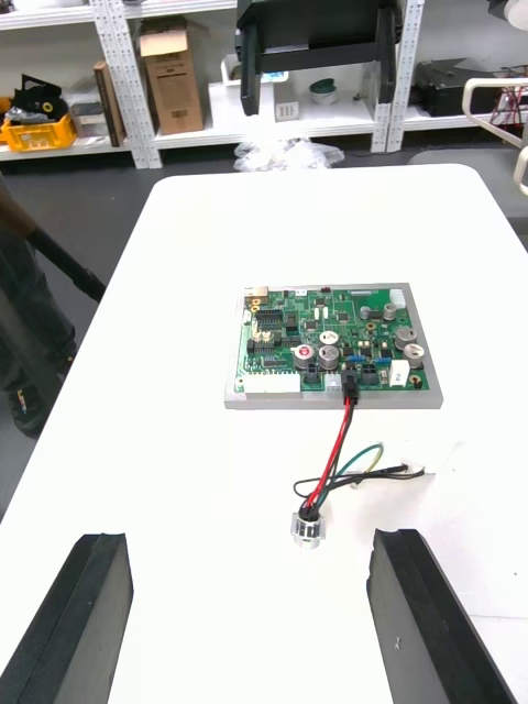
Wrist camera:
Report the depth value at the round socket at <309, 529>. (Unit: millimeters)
403

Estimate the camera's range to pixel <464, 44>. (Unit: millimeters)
2447

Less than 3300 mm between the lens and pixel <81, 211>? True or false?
true

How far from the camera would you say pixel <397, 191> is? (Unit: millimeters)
921

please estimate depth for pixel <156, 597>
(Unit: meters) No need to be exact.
0.43

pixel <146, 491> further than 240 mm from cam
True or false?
true

